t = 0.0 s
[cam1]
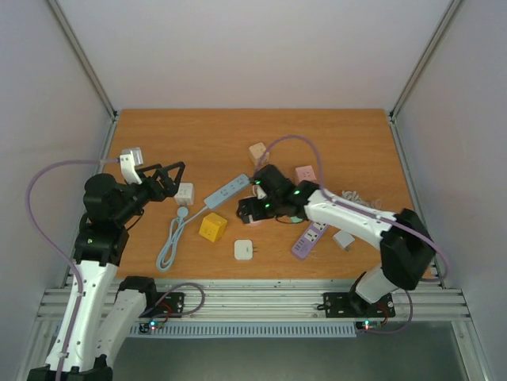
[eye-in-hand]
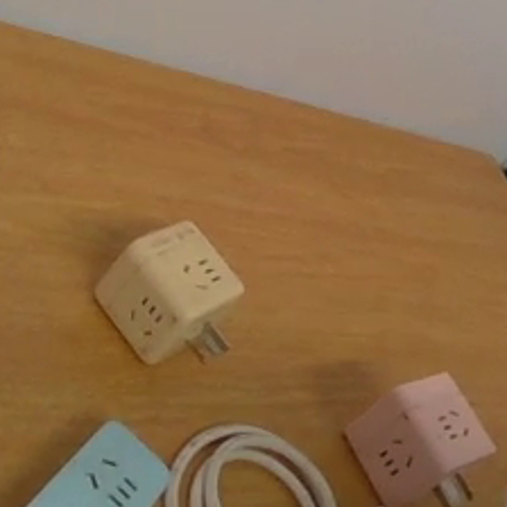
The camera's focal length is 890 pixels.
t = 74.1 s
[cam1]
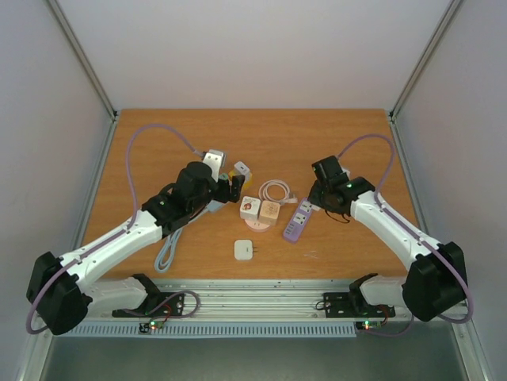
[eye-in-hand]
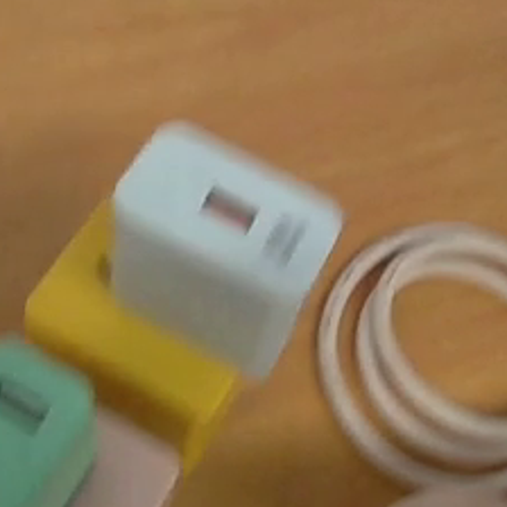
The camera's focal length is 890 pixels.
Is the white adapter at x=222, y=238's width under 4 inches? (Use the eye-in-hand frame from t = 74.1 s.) Yes.
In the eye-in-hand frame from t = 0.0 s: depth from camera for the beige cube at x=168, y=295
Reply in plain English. By my estimate, the beige cube at x=168, y=295 is 19.3 inches from the camera.
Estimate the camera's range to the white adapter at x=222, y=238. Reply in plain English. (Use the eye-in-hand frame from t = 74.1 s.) The white adapter at x=222, y=238 appears at a camera distance of 7.9 inches.
